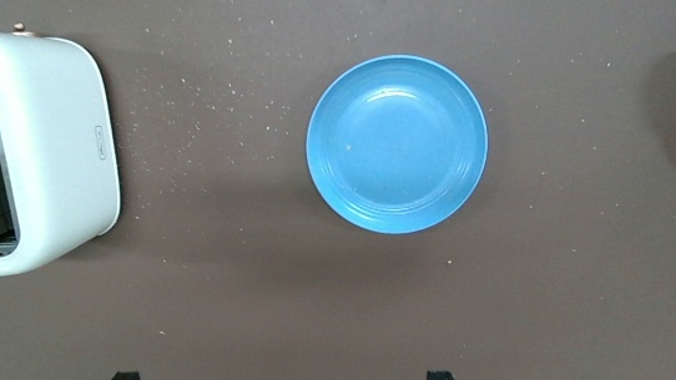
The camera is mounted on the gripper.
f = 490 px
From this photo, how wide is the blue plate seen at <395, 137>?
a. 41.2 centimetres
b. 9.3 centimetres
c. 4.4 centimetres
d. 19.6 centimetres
d
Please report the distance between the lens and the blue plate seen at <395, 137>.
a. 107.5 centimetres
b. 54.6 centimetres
b
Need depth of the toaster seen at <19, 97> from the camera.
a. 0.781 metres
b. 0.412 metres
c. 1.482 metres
b
